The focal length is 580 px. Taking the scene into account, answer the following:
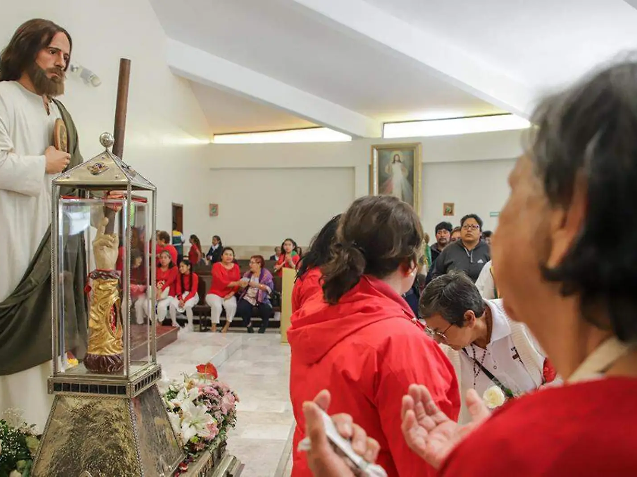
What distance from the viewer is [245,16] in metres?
8.83

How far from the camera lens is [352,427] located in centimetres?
81

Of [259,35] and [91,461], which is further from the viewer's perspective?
[259,35]

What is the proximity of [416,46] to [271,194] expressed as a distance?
20.9 feet

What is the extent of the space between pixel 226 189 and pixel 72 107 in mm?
6660

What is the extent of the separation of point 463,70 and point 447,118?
387 centimetres

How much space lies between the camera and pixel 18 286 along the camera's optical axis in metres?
2.35

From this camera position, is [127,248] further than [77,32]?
No

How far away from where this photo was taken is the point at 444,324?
84.4 inches

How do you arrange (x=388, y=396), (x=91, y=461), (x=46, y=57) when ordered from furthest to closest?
1. (x=46, y=57)
2. (x=91, y=461)
3. (x=388, y=396)

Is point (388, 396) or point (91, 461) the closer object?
point (388, 396)

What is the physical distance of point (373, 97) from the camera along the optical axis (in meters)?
11.6

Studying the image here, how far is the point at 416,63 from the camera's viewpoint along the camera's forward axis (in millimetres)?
8428

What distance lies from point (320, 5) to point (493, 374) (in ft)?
20.3

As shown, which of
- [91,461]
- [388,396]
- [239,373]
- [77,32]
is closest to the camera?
[388,396]

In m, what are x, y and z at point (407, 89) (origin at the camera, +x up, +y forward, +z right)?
(2.83, 11.13, 1.68)

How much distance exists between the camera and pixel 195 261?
10.8 metres

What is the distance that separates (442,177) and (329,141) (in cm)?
266

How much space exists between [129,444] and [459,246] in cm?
416

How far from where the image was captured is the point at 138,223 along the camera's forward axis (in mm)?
2204

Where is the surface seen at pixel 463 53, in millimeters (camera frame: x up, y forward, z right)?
(2842, 9026, 2219)

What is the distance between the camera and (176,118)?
1128 cm

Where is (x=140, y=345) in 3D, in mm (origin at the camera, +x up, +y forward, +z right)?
(-418, 2237, -691)
